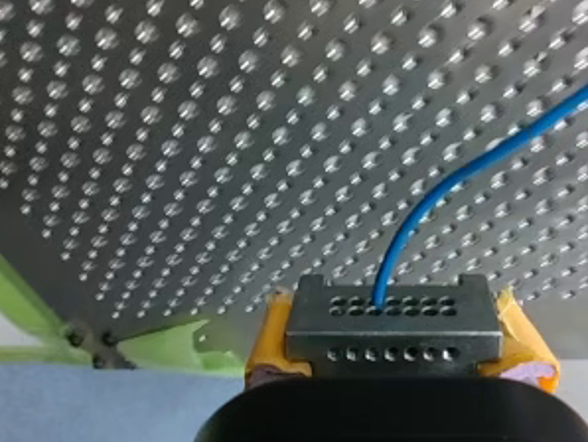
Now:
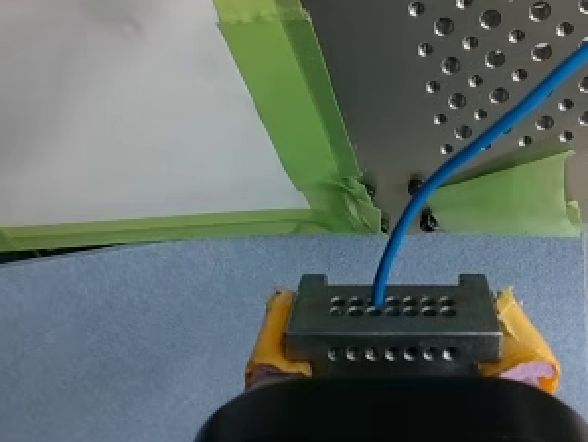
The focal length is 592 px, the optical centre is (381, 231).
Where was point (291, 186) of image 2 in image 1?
[22, 332]
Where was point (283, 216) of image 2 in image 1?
[28, 351]
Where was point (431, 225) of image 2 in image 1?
[130, 366]
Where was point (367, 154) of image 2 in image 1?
[63, 315]
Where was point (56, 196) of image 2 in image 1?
out of view
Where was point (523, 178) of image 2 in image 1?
[175, 338]
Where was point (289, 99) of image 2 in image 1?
out of view
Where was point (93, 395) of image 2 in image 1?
out of view
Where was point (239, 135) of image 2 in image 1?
out of view
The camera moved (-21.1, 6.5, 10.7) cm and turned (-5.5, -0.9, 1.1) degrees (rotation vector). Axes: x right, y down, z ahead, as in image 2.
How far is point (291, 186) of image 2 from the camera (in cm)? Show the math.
Same point in image 1: (22, 332)
Lens distortion: small
Without the rotation = (22, 332) rotated by (5.5, 0.9, -1.1) degrees = (40, 280)
Disparity in x = 40 - 291 = -251 px
Pixels from centre = 40 - 381 = -341 px
Depth = (focal length · move right - pixels from centre · move ahead) / disparity = (592 · (-21.1) - (-341) · 10.7) / (-251) = (-12491.2 - (-3648.7)) / (-251) = -8842.5 / (-251) = 35.2 cm
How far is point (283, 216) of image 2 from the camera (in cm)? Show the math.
Same point in image 1: (28, 351)
Lens distortion: small
Without the rotation = (28, 351) rotated by (5.5, 0.9, -1.1) degrees = (47, 298)
Disparity in x = 47 - 283 = -236 px
Pixels from centre = 47 - 381 = -334 px
Depth = (focal length · move right - pixels from centre · move ahead) / disparity = (592 · (-21.1) - (-334) · 10.7) / (-236) = (-12491.2 - (-3573.8)) / (-236) = -8917.4 / (-236) = 37.8 cm
